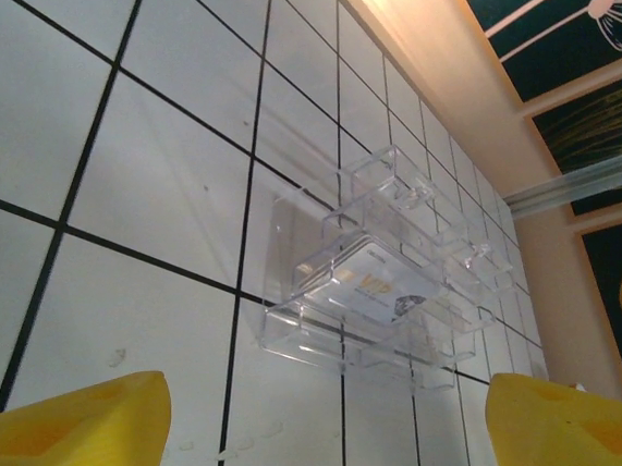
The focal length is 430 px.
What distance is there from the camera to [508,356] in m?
0.59

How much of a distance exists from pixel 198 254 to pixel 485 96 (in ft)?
1.98

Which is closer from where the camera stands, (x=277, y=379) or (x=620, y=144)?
(x=277, y=379)

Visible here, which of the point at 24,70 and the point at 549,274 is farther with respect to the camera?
the point at 549,274

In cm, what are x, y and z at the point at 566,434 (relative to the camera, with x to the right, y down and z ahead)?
(4.0, 3.1, 6.5)

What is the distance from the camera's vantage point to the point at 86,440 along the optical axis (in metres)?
0.06

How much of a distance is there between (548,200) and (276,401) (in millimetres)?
835

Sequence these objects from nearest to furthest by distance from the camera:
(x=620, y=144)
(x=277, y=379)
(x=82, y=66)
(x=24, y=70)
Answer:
1. (x=24, y=70)
2. (x=82, y=66)
3. (x=277, y=379)
4. (x=620, y=144)

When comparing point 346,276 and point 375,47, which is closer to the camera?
point 346,276

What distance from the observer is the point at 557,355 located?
772mm

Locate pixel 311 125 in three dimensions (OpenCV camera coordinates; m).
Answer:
(0.000, -0.092, 0.371)

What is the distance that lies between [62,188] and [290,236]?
0.488 ft

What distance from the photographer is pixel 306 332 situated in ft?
0.94

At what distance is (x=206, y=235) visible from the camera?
0.24 meters

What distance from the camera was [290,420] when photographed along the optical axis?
25.1cm

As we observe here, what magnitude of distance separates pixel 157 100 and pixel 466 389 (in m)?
0.41

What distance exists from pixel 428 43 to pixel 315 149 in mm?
341

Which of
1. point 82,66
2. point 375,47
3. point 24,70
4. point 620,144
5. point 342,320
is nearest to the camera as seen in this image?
point 24,70

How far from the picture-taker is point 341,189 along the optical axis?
1.236ft

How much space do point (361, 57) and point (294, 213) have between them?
283mm

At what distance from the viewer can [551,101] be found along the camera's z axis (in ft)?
2.28

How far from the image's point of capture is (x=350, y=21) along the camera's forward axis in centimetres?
51.6

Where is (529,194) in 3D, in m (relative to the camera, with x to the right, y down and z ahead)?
(0.466, -0.082, 0.902)
